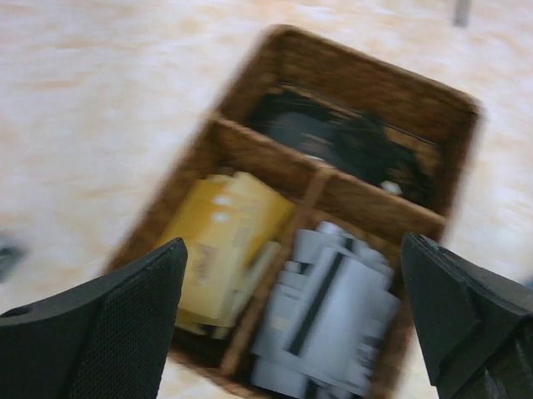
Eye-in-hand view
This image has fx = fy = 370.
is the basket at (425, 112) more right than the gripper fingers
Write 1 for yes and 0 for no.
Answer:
1
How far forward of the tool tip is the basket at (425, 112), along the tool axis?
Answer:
18.2 cm
